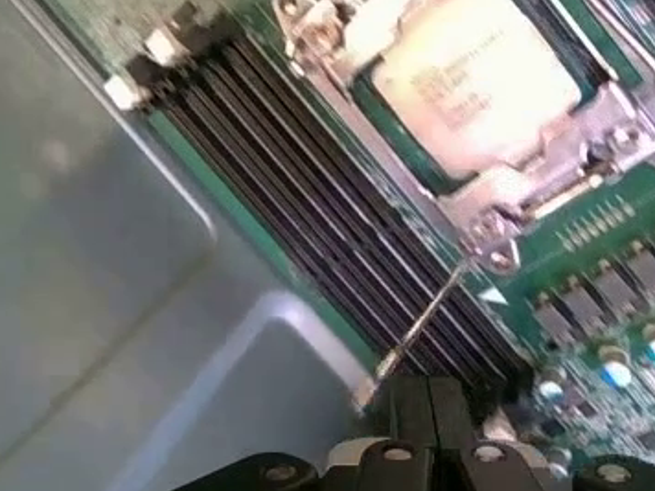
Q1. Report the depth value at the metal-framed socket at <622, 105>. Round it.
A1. 17 centimetres

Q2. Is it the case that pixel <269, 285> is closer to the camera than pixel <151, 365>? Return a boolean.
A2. False

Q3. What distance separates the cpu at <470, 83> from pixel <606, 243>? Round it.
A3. 6 centimetres

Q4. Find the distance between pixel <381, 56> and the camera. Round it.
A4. 19 centimetres

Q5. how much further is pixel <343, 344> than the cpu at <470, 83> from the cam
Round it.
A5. 6 centimetres

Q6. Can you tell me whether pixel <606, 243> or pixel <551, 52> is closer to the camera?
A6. Pixel <551, 52>

